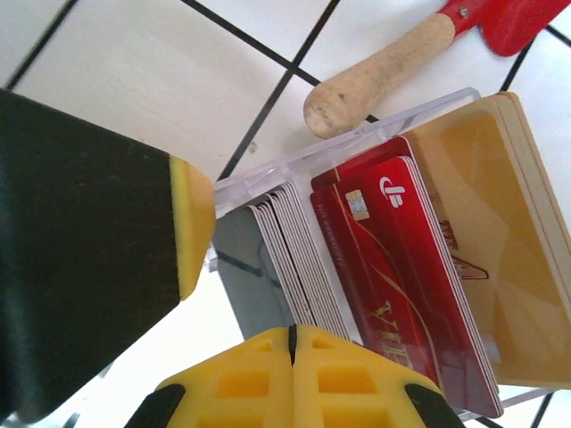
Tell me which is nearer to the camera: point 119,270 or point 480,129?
point 119,270

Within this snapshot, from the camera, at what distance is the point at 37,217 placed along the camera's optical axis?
5.6cm

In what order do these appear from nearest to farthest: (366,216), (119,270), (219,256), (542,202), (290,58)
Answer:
(119,270) < (542,202) < (366,216) < (219,256) < (290,58)

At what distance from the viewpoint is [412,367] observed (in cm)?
12.2

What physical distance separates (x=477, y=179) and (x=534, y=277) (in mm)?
33

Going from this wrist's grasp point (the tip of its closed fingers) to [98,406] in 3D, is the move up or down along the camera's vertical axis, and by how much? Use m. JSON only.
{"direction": "down", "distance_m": 0.048}

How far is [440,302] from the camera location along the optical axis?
0.105 meters

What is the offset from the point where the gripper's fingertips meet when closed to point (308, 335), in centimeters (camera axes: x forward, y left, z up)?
(-0.9, -0.3, 0.6)

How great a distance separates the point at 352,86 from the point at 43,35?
0.140 metres

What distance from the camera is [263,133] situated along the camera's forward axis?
0.549 feet

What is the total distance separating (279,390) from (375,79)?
11.7 centimetres

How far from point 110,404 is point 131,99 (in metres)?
0.136

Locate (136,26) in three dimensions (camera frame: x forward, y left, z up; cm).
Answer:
(16.1, 6.9, 8.9)

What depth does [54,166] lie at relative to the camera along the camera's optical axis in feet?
0.190

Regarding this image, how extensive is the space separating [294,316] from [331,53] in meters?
0.131

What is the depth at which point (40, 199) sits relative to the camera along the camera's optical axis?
5.6 cm

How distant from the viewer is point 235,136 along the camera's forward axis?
0.543ft

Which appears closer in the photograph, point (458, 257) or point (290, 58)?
point (458, 257)

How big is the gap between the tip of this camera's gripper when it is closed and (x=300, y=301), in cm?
1.7

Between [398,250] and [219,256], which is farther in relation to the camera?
[219,256]

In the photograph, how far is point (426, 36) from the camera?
0.506 feet

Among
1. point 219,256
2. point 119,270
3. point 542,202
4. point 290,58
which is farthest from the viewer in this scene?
point 290,58

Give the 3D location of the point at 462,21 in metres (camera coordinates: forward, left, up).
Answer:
(0.165, -0.084, 0.093)

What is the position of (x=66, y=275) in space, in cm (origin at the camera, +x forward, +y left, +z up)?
(6.1, 3.8, -1.0)

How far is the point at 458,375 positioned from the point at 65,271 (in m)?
0.111

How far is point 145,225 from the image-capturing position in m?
0.073

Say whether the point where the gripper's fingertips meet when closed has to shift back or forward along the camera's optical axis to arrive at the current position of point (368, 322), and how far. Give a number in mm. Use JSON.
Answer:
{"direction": "forward", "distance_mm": 42}
